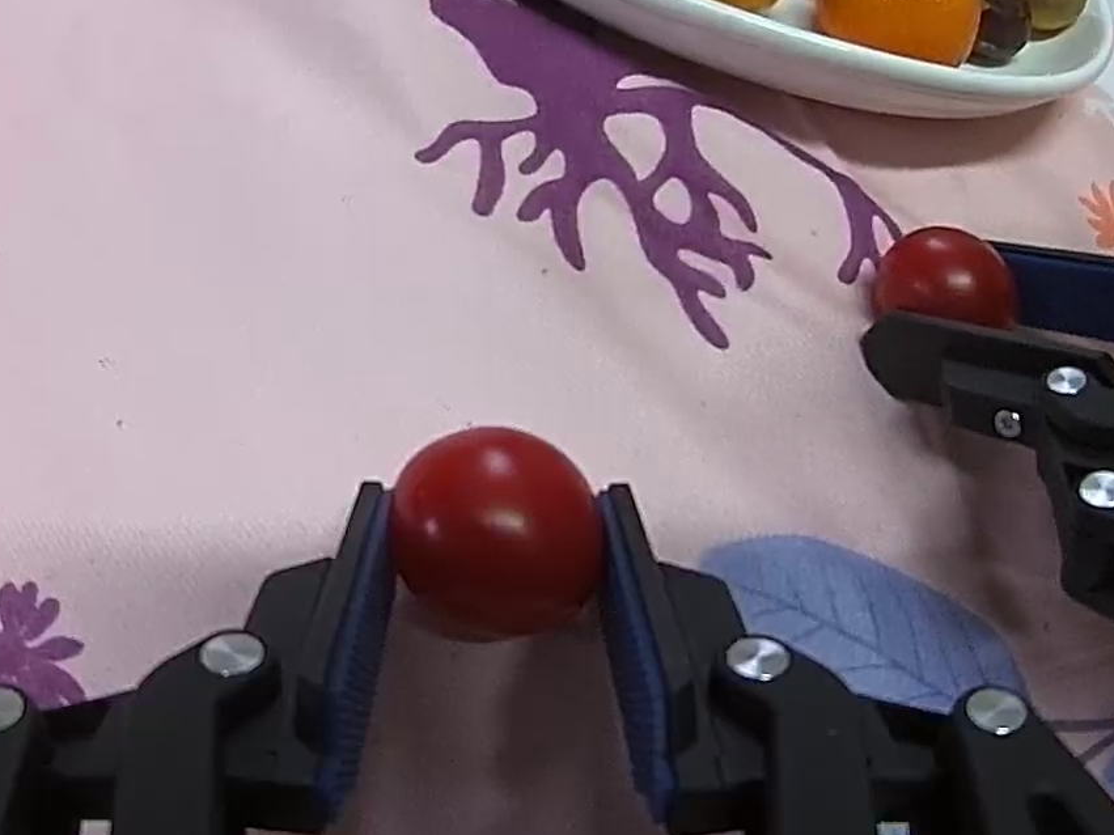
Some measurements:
- Can you estimate how wide the red tomato at (x=494, y=518) actually is? (in cm) Roughly is fine. Just the number.
= 3
- Give the depth of the red tomato at (x=494, y=518) relative to the camera. (in cm) Roughly is fine. Just the number.
= 10
- Tell me how far into the scene the white plate at (x=770, y=46) sits, measured from the camera. (in cm) Roughly is fine. Just the number.
= 16
